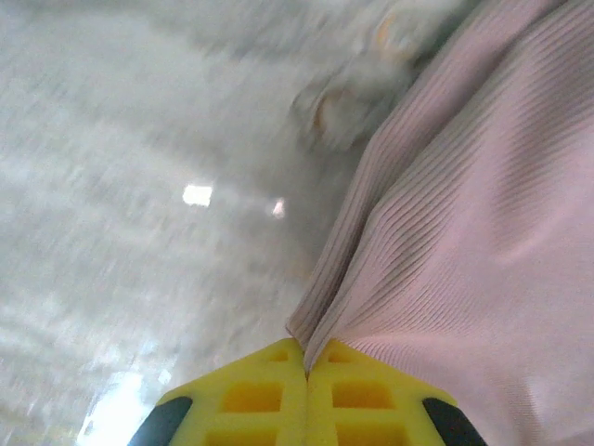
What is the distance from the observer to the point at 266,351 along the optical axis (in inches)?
3.20

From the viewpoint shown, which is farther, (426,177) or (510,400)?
(510,400)

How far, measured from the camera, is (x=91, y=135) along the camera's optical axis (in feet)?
0.341

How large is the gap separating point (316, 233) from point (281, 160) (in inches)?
1.16

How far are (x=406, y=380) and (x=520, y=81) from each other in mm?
78

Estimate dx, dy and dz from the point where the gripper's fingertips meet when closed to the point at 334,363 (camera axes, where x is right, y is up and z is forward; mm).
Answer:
(6, 6, -17)

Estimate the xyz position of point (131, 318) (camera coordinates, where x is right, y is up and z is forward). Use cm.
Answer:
(-6.9, -3.8, 14.7)

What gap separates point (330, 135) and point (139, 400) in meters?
0.162

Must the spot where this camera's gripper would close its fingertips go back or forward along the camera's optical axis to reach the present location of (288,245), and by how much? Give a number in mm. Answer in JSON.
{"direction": "forward", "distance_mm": 35}

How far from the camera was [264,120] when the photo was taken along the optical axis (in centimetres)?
10.3

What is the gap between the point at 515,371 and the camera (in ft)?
0.494

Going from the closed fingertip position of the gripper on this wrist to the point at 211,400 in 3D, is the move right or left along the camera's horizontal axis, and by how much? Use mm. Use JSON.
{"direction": "left", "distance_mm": 17}

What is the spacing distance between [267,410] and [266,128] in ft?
0.235

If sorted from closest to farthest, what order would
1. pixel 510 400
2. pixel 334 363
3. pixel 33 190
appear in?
pixel 334 363, pixel 33 190, pixel 510 400

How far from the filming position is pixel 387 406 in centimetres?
6.4

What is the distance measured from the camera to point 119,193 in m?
0.115

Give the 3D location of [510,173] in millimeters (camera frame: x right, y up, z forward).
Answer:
(59, 14, 103)

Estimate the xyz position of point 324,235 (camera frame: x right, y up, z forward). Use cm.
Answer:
(0.8, -0.4, 12.5)

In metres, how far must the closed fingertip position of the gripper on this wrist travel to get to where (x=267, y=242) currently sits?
0.046

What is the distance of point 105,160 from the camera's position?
0.108 meters

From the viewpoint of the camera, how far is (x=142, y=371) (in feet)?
0.547

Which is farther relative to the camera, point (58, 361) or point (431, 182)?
point (58, 361)

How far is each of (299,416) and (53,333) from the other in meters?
0.141

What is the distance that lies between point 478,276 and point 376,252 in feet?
0.154

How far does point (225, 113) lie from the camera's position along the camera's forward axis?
0.101 m

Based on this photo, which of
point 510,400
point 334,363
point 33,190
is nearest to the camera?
point 334,363

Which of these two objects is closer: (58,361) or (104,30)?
(104,30)
